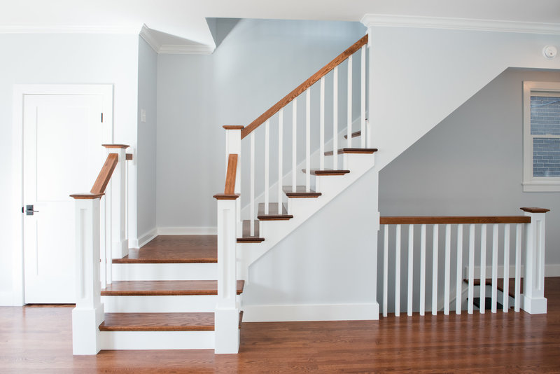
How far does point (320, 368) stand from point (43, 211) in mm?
2867

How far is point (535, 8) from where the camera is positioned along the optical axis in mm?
3164

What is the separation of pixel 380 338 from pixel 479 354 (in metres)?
0.66

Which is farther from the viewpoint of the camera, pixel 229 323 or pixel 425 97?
pixel 425 97

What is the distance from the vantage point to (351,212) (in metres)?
3.38

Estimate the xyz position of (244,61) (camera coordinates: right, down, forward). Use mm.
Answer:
(-392, -1393, 4398)

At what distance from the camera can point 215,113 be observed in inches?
173

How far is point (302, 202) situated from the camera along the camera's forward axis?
3.31m

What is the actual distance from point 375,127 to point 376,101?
8.7 inches

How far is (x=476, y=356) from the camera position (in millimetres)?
2689

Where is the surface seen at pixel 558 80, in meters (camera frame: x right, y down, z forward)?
(3.39, -1.29, 4.84)

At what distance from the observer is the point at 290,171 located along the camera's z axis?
4.47 metres

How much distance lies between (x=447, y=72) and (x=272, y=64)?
186cm

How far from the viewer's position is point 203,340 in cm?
279

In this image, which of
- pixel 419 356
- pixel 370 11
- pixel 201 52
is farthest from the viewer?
pixel 201 52

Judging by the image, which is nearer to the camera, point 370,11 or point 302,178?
point 370,11

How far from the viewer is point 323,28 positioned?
14.6 ft

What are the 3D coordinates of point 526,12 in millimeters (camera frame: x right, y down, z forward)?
(2012, -1428, 3244)

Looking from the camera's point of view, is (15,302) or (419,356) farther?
(15,302)

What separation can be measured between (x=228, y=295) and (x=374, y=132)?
181 centimetres

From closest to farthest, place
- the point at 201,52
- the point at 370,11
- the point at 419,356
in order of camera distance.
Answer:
the point at 419,356, the point at 370,11, the point at 201,52

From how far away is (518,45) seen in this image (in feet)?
11.4

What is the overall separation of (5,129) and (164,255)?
1959 mm
